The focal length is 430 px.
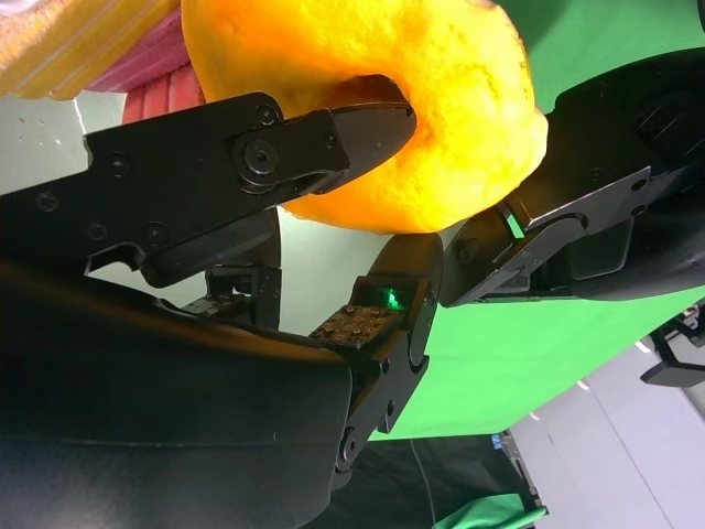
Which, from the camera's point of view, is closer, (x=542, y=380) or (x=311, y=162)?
(x=311, y=162)

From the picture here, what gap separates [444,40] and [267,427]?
0.088 meters

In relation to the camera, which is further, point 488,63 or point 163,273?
point 488,63

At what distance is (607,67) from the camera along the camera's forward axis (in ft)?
0.800

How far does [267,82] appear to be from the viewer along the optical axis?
116 millimetres

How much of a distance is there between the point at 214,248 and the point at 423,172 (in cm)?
6.9

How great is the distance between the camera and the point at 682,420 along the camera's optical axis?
1.801 metres

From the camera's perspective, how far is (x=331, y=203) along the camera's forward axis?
141mm

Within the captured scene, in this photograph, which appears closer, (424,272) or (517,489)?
(424,272)

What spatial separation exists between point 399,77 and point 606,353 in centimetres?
58.7

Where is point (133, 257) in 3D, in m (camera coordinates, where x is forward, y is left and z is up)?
(0.071, 0.037, 0.001)

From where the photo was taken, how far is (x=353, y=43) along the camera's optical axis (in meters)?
0.102

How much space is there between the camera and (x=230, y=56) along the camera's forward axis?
4.44 inches

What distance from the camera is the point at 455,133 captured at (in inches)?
4.40

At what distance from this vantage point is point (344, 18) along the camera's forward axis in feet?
0.322

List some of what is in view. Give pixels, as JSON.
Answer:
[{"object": "orange bread ring", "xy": [441, 99]}]

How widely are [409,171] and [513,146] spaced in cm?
2.9

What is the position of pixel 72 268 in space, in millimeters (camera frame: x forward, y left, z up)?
(64, 43, -1)
